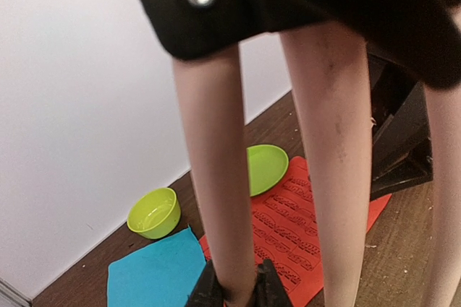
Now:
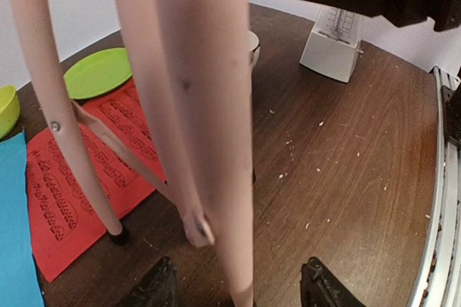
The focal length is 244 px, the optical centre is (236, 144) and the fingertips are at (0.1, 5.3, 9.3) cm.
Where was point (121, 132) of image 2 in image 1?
[294, 224]
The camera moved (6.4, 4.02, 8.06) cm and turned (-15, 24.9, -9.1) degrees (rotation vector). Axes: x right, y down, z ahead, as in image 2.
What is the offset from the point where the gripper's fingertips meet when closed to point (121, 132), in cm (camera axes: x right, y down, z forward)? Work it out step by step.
Match in image 1: (294, 224)
Lens distortion: too large to triangulate
Estimated depth: about 29.0 cm
Right of the camera: about -14.7 cm
Down from the camera: about -1.5 cm
Offset = (right, down, depth) - fingertips = (-14.7, -1.5, 29.0) - (0.1, 5.3, 9.3) = (-14.8, -6.8, 19.7) cm
Between the fingers? no
